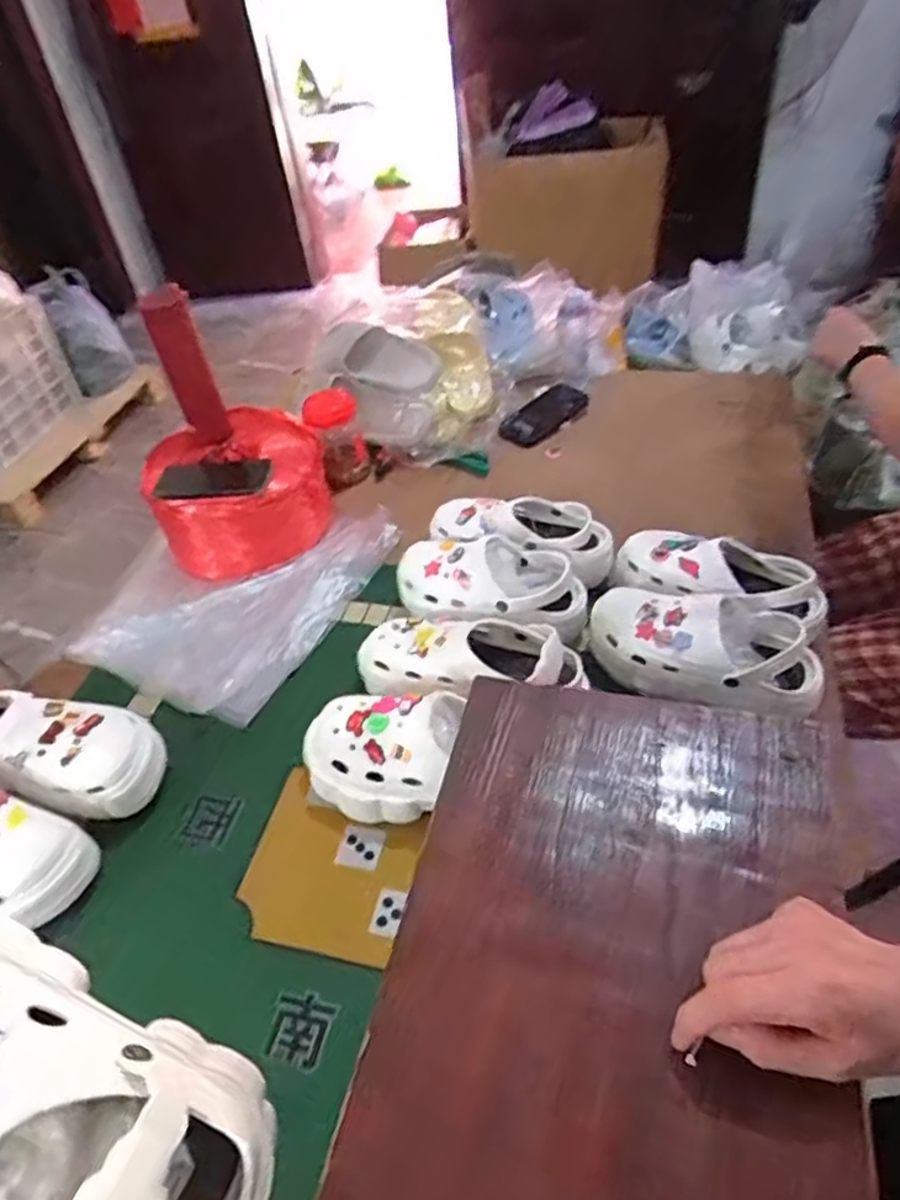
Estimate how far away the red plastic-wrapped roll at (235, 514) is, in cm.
112.5
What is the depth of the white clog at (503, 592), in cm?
93.4
